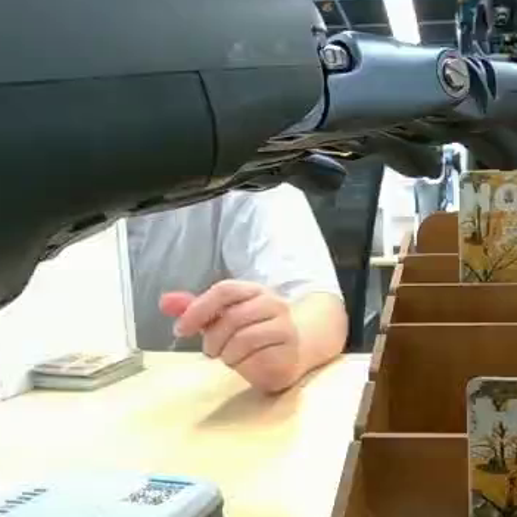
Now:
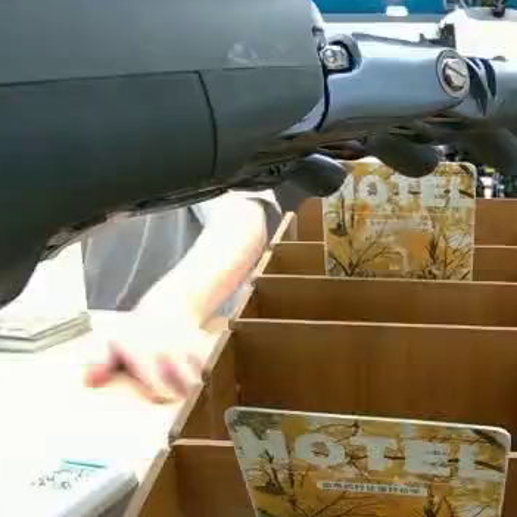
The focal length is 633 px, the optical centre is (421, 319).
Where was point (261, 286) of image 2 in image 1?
[402, 294]
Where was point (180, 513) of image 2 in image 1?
[367, 506]
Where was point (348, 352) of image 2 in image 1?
[500, 351]
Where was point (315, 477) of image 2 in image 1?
out of view
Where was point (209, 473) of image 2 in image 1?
[396, 465]
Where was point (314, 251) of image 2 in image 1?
[446, 261]
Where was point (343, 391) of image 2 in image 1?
hidden
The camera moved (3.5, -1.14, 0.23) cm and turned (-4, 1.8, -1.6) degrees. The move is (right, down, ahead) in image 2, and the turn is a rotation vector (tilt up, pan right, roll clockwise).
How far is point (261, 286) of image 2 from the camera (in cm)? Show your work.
In image 1: (402, 294)
Lens distortion: small
With the camera's turn undone = (402, 294) rotated by (4, -1.8, 1.6) degrees = (383, 249)
Parallax in x = 383 - 261 = 122 px
Pixels from centre = 383 - 421 = -38 px
Depth = (focal length * move right - pixels from centre * move ahead) / parallax = (633 * 3.5 - (-38) * 0.23) / 122 = (2215.5 - (-8.74)) / 122 = 2224.24 / 122 = 18.2 cm
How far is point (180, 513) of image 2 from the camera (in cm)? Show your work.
In image 1: (367, 506)
Lens distortion: small
With the camera's turn undone = (367, 506) rotated by (4, -1.8, 1.6) degrees = (344, 458)
Parallax in x = 344 - 180 = 164 px
Pixels from centre = 344 - 421 = -77 px
Depth = (focal length * move right - pixels from centre * move ahead) / parallax = (633 * 3.5 - (-77) * 0.23) / 164 = (2215.5 - (-17.71)) / 164 = 2233.21 / 164 = 13.6 cm
